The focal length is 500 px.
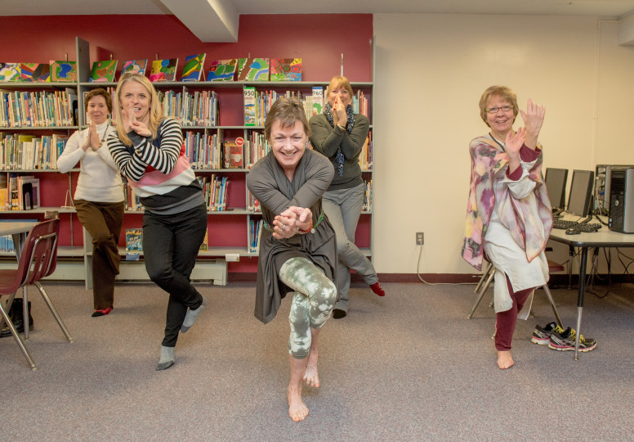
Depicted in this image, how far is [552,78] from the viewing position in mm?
4723

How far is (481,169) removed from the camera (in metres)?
2.78

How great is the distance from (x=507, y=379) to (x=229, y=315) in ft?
6.59

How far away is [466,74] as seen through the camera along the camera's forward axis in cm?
471

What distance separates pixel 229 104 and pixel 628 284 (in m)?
4.22

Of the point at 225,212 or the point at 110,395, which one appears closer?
the point at 110,395

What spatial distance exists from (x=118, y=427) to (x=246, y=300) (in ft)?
6.87

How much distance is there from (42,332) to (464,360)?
8.91 feet

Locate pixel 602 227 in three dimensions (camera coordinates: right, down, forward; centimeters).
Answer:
(197, 5, 343)

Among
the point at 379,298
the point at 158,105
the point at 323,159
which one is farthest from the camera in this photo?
the point at 379,298

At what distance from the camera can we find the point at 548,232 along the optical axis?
9.20 ft

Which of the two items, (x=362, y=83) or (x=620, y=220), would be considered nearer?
(x=620, y=220)

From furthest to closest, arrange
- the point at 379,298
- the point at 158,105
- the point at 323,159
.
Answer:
the point at 379,298, the point at 158,105, the point at 323,159

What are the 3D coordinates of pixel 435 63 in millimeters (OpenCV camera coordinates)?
(1125, -1489, 4707)

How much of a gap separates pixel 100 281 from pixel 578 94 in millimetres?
4553

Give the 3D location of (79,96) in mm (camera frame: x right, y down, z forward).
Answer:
(-2189, -1149, 4586)

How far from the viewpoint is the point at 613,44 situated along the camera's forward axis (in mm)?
4711

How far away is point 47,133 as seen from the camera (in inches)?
193

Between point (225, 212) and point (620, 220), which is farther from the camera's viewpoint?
point (225, 212)

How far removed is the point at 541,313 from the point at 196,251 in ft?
8.60

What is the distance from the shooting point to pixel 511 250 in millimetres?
2707

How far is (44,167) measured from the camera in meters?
4.67

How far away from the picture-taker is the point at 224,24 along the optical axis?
4168mm
